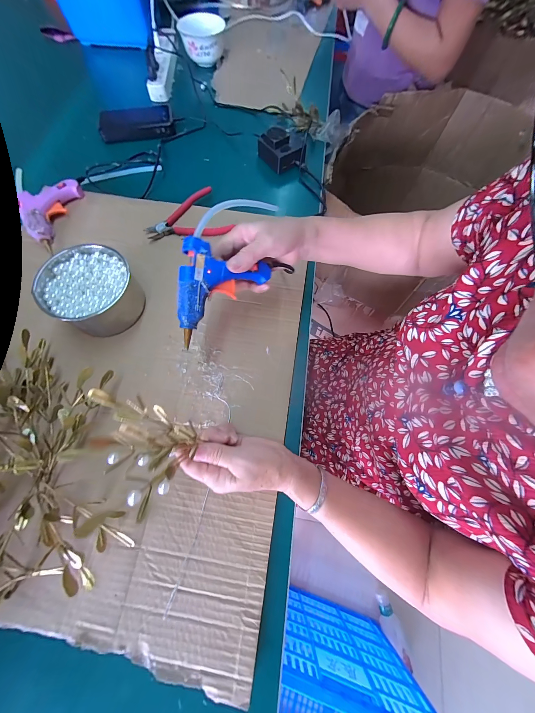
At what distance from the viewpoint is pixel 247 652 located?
25.5 cm

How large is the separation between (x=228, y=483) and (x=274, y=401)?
4.94 inches

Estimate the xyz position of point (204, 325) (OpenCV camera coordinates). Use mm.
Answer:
(-98, -49, 385)

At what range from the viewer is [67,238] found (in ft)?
1.48

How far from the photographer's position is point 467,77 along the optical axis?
1.06 meters

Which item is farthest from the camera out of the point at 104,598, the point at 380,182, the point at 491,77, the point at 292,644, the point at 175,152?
the point at 491,77

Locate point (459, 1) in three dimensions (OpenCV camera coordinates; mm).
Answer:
(406, -748, 519)

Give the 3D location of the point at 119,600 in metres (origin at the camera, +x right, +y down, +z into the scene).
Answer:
(-0.160, 0.263, 0.265)

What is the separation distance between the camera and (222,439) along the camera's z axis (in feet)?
0.90

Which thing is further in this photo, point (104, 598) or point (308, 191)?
point (308, 191)

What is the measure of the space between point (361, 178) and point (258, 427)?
37.87 inches

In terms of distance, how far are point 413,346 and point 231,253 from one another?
9.48 inches

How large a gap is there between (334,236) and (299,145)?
1.091 ft

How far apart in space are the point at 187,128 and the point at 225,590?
860 mm

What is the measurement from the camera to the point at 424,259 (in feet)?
1.13

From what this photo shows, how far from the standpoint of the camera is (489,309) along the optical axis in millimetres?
198

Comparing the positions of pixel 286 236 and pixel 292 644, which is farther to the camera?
pixel 292 644

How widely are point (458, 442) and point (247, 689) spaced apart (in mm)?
318

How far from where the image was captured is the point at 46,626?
26.0cm

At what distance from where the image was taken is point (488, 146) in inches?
29.06

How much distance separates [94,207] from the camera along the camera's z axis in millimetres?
474

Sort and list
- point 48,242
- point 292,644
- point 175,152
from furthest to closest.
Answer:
point 292,644 → point 175,152 → point 48,242

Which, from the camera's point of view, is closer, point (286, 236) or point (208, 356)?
point (286, 236)
